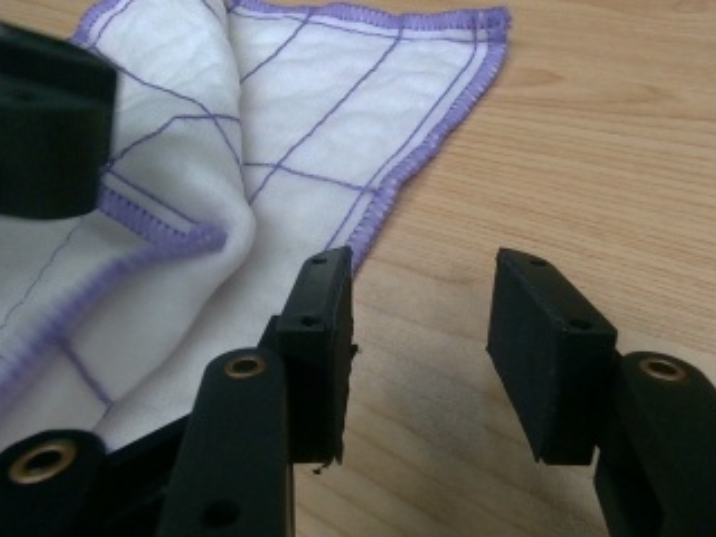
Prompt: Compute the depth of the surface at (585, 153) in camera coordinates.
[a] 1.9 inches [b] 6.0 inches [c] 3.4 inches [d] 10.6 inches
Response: [b]

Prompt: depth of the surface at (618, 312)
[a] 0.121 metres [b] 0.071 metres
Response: [a]

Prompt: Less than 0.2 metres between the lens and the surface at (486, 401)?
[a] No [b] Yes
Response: [b]

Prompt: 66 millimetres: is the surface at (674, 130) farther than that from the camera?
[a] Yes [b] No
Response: [a]

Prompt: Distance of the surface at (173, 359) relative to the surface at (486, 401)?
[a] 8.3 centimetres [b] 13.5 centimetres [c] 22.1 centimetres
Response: [a]

